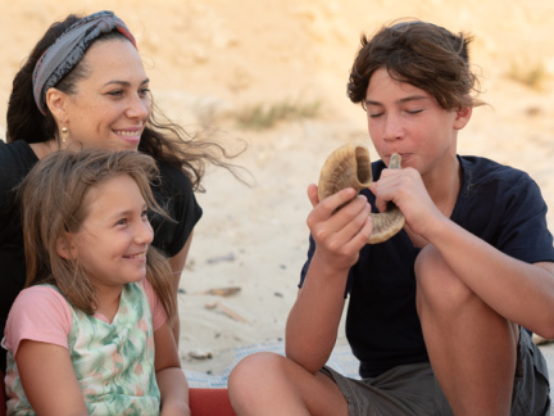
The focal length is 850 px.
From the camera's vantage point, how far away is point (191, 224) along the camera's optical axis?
144 inches

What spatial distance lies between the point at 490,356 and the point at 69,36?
6.49ft

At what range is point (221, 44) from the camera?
1080cm

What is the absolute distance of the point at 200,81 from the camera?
10270 millimetres

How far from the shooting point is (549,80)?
1087 centimetres

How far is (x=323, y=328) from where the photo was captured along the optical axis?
277 centimetres

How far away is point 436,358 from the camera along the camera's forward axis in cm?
267

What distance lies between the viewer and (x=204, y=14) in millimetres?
11012

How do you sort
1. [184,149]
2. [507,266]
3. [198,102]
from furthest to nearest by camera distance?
1. [198,102]
2. [184,149]
3. [507,266]

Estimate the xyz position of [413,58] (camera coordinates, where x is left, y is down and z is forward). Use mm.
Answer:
(-477, -522, 2944)

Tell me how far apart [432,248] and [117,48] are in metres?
1.50

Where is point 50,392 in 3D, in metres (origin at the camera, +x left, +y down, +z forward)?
(0.67, 0.54, 2.55)

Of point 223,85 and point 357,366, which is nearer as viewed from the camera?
point 357,366

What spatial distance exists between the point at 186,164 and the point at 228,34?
750 centimetres

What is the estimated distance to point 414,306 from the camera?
10.1 ft

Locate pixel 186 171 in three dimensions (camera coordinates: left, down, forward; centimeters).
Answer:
(39, -16, 372)

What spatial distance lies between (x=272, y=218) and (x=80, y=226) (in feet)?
13.8

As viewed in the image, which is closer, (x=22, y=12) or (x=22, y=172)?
(x=22, y=172)

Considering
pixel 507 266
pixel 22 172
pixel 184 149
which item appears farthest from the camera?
pixel 184 149

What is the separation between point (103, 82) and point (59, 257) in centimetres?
77

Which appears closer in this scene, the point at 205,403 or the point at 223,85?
the point at 205,403

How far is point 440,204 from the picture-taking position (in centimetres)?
309

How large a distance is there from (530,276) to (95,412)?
1.40 meters
